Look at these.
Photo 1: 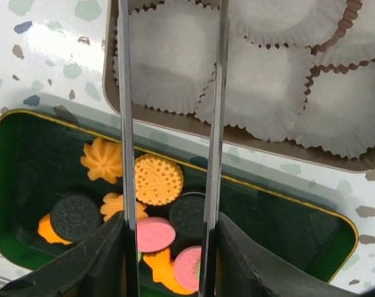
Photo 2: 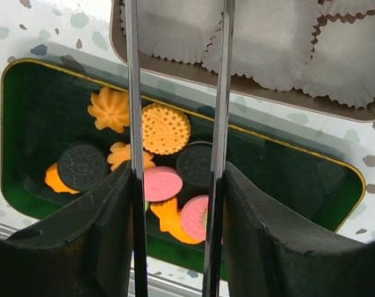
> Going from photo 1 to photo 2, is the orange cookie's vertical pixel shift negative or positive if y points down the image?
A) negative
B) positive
A)
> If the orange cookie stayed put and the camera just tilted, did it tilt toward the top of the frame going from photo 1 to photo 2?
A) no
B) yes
A)
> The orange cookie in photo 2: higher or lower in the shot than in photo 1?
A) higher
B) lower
A)
